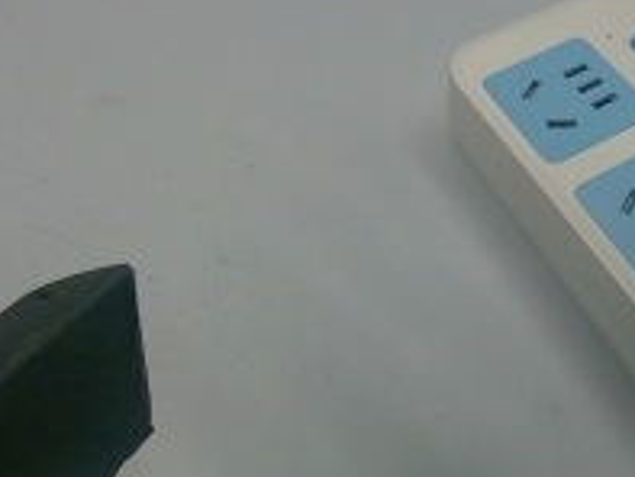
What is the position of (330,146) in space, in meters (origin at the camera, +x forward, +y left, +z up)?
(0.220, -0.005, 0.028)

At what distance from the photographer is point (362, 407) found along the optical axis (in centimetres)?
17.4

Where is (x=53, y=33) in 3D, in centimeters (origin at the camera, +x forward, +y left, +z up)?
(26.5, 9.3, 7.3)

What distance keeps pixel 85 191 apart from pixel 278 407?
94 millimetres

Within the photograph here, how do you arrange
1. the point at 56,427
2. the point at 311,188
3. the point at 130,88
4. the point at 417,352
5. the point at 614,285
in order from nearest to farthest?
the point at 56,427, the point at 614,285, the point at 417,352, the point at 311,188, the point at 130,88

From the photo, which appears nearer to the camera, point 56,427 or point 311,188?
point 56,427

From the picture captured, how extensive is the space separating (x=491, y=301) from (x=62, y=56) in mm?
173

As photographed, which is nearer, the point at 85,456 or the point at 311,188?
the point at 85,456

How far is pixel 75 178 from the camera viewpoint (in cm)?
22.7

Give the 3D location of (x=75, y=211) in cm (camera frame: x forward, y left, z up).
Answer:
(22.0, 7.1, 0.8)

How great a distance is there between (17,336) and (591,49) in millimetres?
165

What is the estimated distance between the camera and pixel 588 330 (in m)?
0.174

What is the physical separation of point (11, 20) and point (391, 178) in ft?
0.519

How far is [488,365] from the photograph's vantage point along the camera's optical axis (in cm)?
17.4

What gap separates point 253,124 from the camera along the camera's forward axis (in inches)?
9.01

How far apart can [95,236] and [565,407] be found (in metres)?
0.140

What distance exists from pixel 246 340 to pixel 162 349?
22 mm

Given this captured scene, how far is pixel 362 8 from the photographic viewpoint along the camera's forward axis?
251 millimetres

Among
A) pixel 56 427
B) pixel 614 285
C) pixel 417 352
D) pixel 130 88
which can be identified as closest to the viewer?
pixel 56 427

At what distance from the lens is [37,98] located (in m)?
0.248

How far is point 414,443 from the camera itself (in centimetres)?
16.7

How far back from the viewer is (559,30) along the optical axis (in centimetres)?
19.2

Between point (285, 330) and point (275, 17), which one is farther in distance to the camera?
point (275, 17)
